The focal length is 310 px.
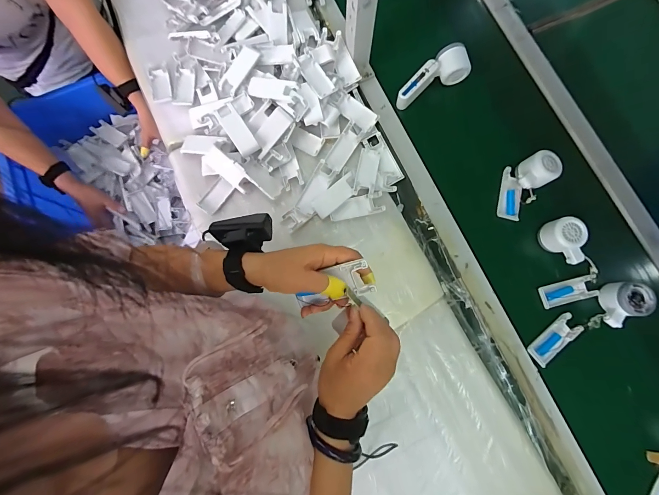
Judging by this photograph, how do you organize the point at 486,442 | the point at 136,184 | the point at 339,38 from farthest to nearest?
the point at 136,184 → the point at 339,38 → the point at 486,442

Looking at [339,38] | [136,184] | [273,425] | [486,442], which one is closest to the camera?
[273,425]

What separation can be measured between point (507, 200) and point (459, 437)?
1.443 ft

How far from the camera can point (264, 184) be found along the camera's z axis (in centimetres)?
58.7

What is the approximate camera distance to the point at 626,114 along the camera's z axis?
645mm

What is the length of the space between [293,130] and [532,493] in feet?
2.432

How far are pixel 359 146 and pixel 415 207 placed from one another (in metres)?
0.164

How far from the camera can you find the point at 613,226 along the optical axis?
0.588m

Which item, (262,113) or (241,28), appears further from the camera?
(241,28)

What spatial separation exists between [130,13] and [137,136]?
0.862 feet

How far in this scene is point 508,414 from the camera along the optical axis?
535mm

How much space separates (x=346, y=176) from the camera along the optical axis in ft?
1.938

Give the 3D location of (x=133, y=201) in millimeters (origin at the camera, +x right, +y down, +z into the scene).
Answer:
(-498, -116, 787)

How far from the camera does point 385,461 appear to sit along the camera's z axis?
52.5 cm

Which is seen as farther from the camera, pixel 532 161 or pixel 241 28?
pixel 241 28

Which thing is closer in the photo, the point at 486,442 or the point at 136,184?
the point at 486,442

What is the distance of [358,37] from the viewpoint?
0.580 meters

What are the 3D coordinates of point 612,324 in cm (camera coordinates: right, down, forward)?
(49.3, 13.3, 53.8)

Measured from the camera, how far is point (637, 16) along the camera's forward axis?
670mm

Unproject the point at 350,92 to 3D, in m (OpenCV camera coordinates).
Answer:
(0.041, -0.312, 0.622)

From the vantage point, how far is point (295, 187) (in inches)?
23.63

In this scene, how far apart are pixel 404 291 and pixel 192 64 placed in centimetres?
63.1

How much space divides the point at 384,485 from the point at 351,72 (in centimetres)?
75.2
